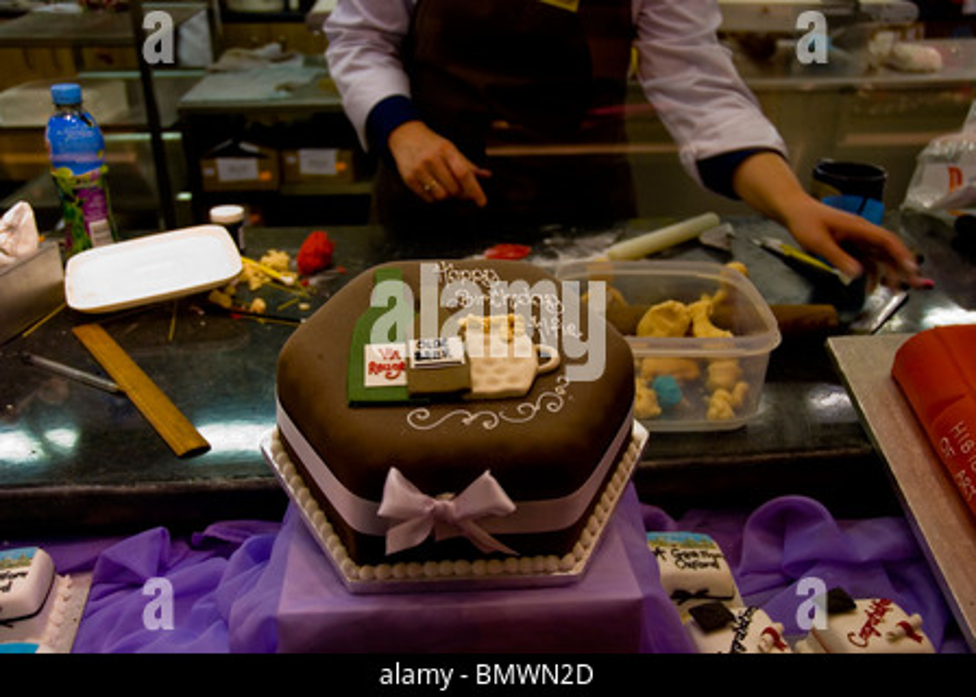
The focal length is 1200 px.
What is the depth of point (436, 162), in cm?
139.3
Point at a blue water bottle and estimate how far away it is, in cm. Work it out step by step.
Pixel: (79, 170)
Edge pixels: (64, 86), (90, 247)
Size in the image = √((90 - 64)² + (247 - 86)²) = 163 px
True size ≈ 17.5 cm
Distance from the camera = focal length × true size / size in the image = 1200 × 17.5 / 163 = 128.8 cm
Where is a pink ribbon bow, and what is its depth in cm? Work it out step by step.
Pixel: (441, 512)
Edge pixels: (377, 512), (513, 510)
Size in the image = √((513 - 377)² + (512 - 510)²) = 136 px
True size ≈ 9.1 cm
Distance from the camera = focal length × true size / size in the image = 1200 × 9.1 / 136 = 80.3 cm
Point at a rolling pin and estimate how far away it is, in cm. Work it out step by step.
Pixel: (722, 319)
Edge pixels: (606, 316), (839, 321)
Size in the image = √((839 - 606)² + (321 - 316)²) = 233 px
True size ≈ 23.3 cm
Distance from the camera = focal length × true size / size in the image = 1200 × 23.3 / 233 = 120.0 cm
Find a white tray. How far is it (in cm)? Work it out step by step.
Pixel: (151, 268)
Edge pixels: (66, 288), (236, 251)
Size in the image = √((236 - 66)² + (288 - 251)²) = 174 px
True size ≈ 18.8 cm
Distance from the camera = focal length × true size / size in the image = 1200 × 18.8 / 174 = 129.7 cm
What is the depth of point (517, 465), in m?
0.82
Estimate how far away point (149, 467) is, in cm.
102.3
